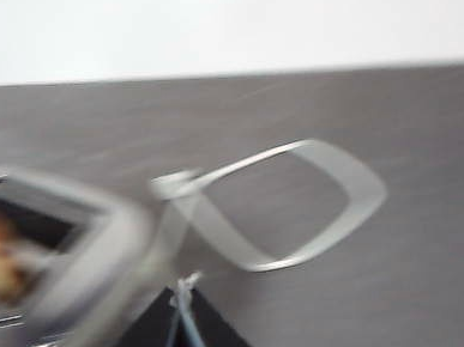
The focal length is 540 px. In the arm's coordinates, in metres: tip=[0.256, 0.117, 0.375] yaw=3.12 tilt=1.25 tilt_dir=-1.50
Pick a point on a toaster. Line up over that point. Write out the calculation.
Toaster: at (73, 291)
Where the gripper would land: below the image
Offset right in the image ≈ -0.132 m
Offset up in the image ≈ 0.165 m
Image right, in the arm's axes = (cos(yaw), sin(yaw)) = (cos(3.12), sin(3.12)) = (-1.000, 0.022)
Image up, in the arm's axes = (-sin(yaw), cos(yaw)) = (-0.022, -1.000)
Move = offset right × image right + offset up × image up = -0.132 × (-1.000, 0.022) + 0.165 × (-0.022, -1.000) = (0.128, -0.168) m
Goal = tip + move = (0.256, 0.117) + (0.128, -0.168) = (0.384, -0.051) m
Distance to move = √(0.128² + (-0.168)²) = 0.211 m
Lined up already (within 0.02 m)? 0.211 ≥ 0.02, so no
